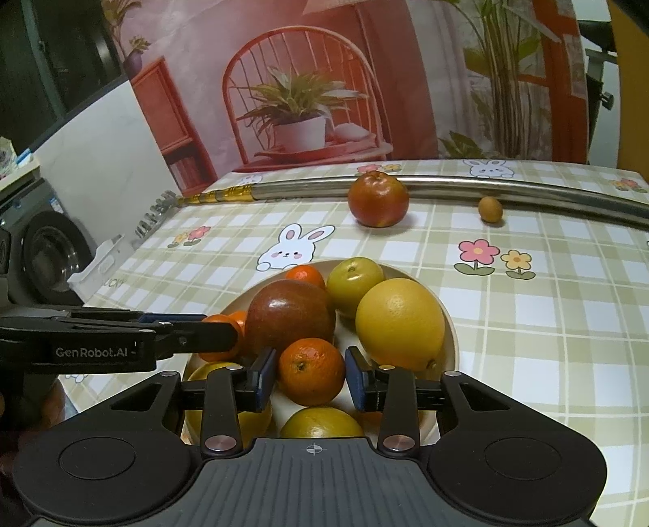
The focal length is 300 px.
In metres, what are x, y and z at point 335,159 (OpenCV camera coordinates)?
(0.059, -0.313, 0.721)

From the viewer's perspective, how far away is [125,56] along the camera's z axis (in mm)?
614

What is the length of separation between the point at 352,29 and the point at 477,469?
0.714 m

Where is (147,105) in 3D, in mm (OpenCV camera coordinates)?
(-523, -566, 735)

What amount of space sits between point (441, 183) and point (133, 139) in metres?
1.355

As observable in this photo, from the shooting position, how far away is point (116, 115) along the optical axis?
1003 millimetres

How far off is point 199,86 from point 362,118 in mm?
453

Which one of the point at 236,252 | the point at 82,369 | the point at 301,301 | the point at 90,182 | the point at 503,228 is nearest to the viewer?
the point at 82,369

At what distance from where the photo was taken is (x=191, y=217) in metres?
0.538

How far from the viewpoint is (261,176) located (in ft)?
1.957

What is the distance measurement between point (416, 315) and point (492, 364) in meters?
0.073

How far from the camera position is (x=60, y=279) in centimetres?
110.3

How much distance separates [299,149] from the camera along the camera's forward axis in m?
0.734

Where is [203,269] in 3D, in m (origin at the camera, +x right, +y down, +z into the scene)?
(-0.142, -0.018, 0.379)

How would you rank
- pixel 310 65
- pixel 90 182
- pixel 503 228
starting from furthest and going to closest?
1. pixel 90 182
2. pixel 310 65
3. pixel 503 228

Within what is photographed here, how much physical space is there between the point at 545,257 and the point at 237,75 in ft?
2.485

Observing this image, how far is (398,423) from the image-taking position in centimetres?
6.6

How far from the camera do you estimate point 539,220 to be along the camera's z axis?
25.7 centimetres

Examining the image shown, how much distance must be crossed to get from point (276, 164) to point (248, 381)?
0.778 metres

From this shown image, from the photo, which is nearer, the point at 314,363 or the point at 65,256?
the point at 314,363

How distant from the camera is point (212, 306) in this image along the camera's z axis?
1.027 ft

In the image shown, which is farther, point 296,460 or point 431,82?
point 431,82

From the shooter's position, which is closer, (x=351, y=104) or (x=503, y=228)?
(x=503, y=228)
